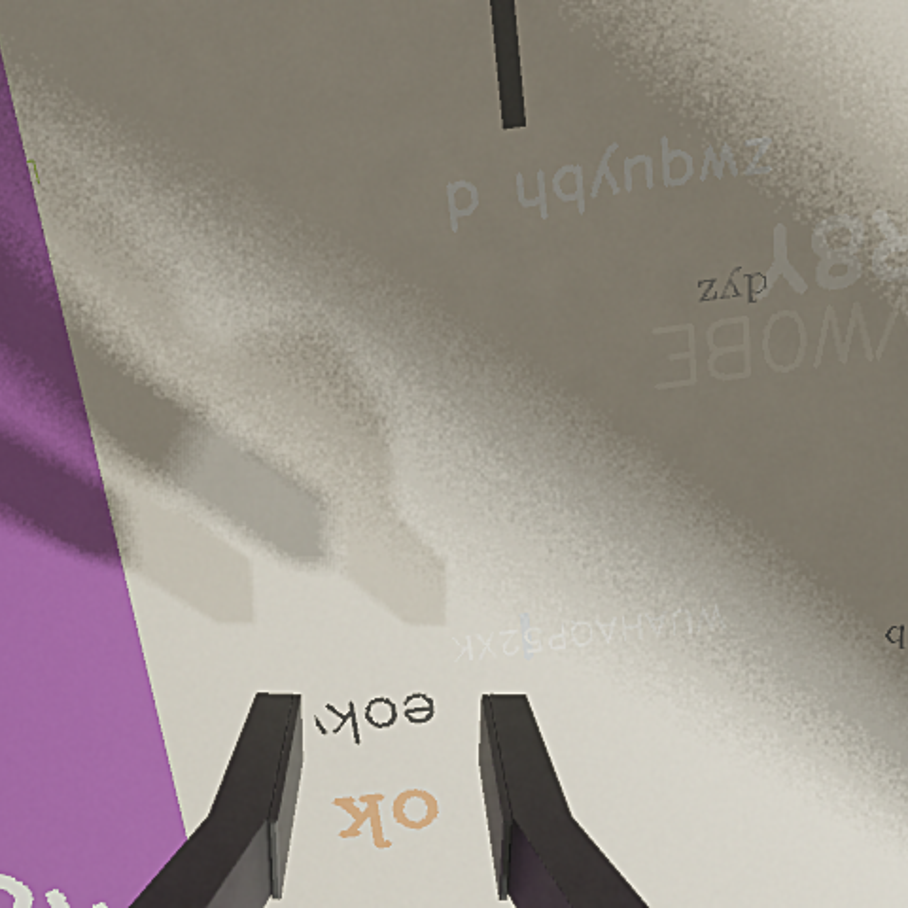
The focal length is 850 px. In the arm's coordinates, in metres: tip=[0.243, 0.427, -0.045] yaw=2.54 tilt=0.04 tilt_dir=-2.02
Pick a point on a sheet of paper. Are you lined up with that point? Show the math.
Sheet of paper: pixel (644, 419)
Where the gripper would land: (392, 644)
Gap right in the image ~ 0.049 m
Gap up in the image ~ 0.048 m
Image right, in the arm's axes = (cos(yaw), sin(yaw)) = (cos(2.54), sin(2.54)) = (-0.824, 0.566)
Image up, in the arm's axes = (-sin(yaw), cos(yaw)) = (-0.566, -0.824)
Move = gap right * image right + gap up * image up = 0.049 * (-0.824, 0.566) + 0.048 * (-0.566, -0.824) = (-0.068, -0.012) m
Target = tip + move = (0.243, 0.427) + (-0.068, -0.012) = (0.175, 0.415) m
Length of the move = sqrt((-0.068)**2 + (-0.012)**2) = 0.069 m
Lined up (within 0.02 m)? 0.069 >= 0.02, so no
